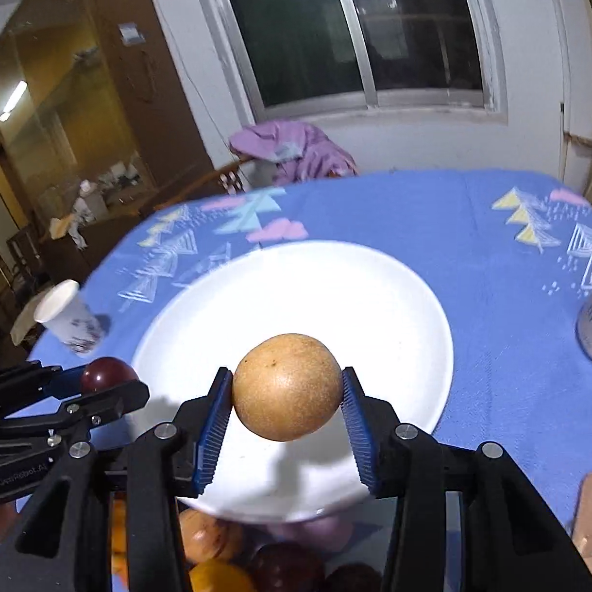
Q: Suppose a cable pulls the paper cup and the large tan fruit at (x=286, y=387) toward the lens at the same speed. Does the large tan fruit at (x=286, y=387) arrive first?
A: Yes
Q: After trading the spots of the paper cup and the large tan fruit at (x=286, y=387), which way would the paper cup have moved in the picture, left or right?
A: Right
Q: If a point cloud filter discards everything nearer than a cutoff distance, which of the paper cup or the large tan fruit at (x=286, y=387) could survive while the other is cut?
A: The paper cup
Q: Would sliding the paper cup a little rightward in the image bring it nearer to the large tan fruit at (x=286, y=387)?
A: Yes
